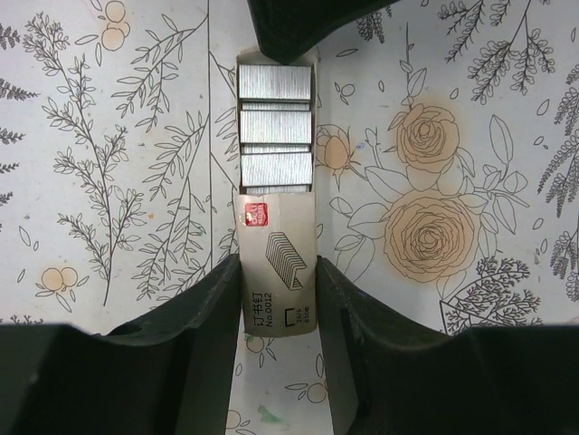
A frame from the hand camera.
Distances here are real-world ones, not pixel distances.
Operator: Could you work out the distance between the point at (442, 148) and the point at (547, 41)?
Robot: 57 millimetres or so.
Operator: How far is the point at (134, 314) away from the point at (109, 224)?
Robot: It's about 41 millimetres.
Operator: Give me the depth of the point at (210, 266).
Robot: Roughly 153 millimetres from the viewpoint.
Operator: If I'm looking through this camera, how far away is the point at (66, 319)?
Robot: It's 157 millimetres away.
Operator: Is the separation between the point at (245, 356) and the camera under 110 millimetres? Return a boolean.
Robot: false
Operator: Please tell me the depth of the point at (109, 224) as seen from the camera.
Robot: Approximately 151 millimetres.
